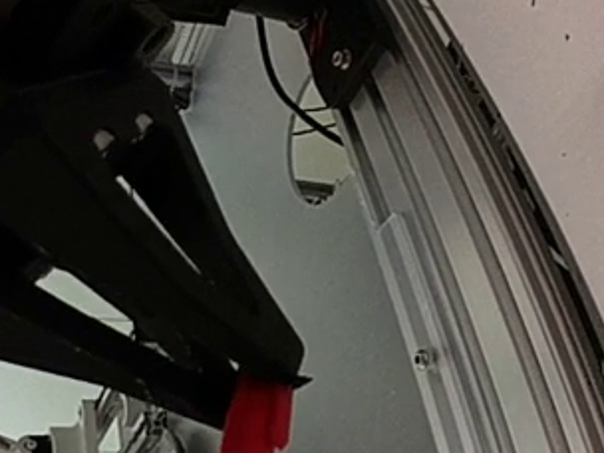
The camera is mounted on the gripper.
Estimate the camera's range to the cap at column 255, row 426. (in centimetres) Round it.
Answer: Roughly 13 cm.
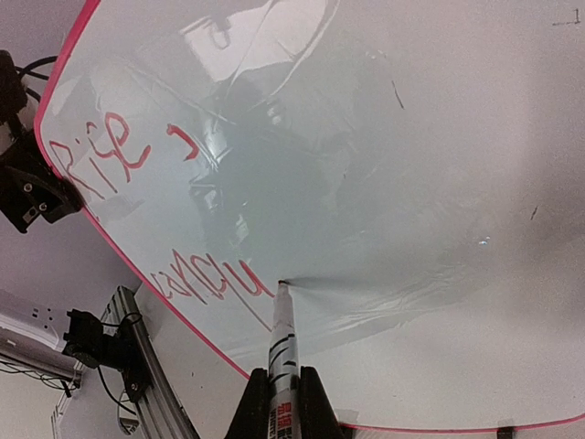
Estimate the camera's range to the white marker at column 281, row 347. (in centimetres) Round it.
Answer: Roughly 10 cm.
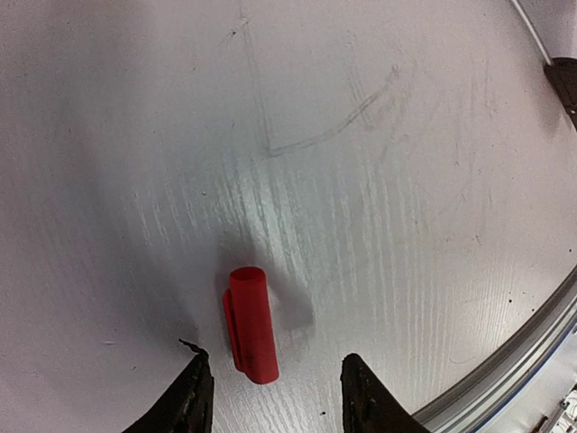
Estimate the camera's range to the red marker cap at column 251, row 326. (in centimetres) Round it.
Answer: Roughly 9 cm.
